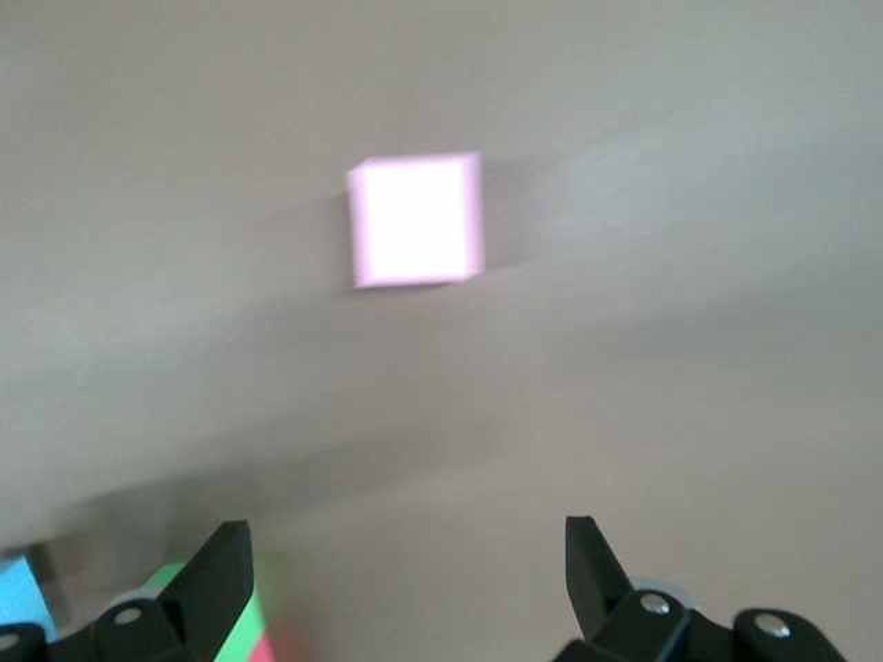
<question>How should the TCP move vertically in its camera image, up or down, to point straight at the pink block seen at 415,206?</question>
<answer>Up.</answer>
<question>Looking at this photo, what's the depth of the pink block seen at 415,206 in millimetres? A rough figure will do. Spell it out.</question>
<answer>Two hundred seventy-six millimetres.</answer>
